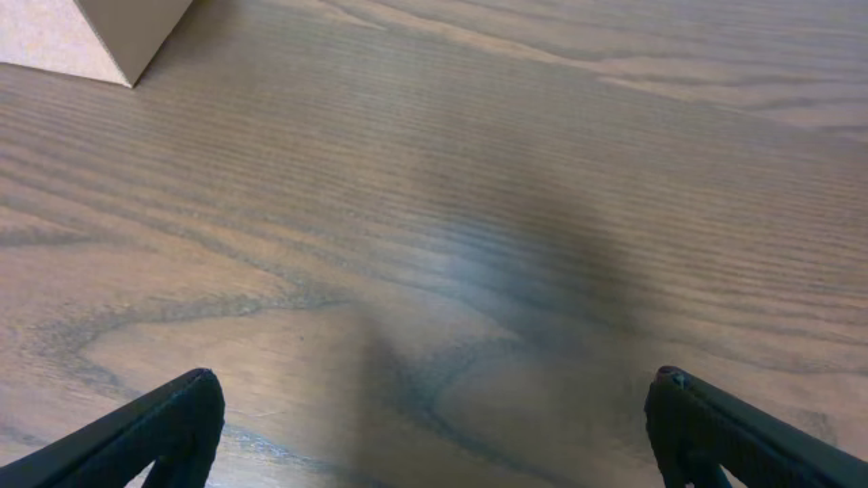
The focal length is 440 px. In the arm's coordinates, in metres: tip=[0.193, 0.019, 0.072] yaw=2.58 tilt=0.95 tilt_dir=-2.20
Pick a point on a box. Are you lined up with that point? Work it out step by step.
Box: pixel (95, 39)
Where the gripper would land if it went straight down: (409, 442)
Error right in the picture ≈ -0.159 m
Error up in the picture ≈ 0.170 m
Picture right, in the arm's axes = (cos(yaw), sin(yaw)) = (cos(2.58), sin(2.58)) = (-0.846, 0.533)
Picture up, in the arm's axes = (-sin(yaw), cos(yaw)) = (-0.533, -0.846)
Move = error right × picture right + error up × picture up = -0.159 × (-0.846, 0.533) + 0.170 × (-0.533, -0.846) = (0.044, -0.229) m
New position = tip + move = (0.193, 0.019) + (0.044, -0.229) = (0.237, -0.210) m
Length of the move = √(0.044² + (-0.229)²) = 0.233 m
Lined up (within 0.02 m)? 0.233 ≥ 0.02, so no
